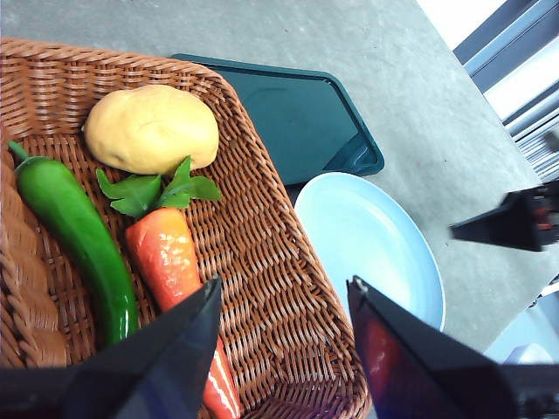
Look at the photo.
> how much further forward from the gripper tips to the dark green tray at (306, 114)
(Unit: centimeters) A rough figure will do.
39 cm.
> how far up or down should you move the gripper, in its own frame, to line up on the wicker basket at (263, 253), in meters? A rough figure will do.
0.07 m down.
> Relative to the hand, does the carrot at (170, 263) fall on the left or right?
Left.
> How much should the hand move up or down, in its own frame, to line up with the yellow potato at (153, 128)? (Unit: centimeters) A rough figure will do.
3 cm up.
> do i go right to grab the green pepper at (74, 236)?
No.
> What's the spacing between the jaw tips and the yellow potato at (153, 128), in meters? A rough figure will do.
0.18 m.
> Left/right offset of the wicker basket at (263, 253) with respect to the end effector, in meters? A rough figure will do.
0.02 m to the left.
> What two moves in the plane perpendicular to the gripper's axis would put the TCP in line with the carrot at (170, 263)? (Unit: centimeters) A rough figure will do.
7 cm to the left; 5 cm down.
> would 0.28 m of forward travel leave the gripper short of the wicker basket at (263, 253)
No.
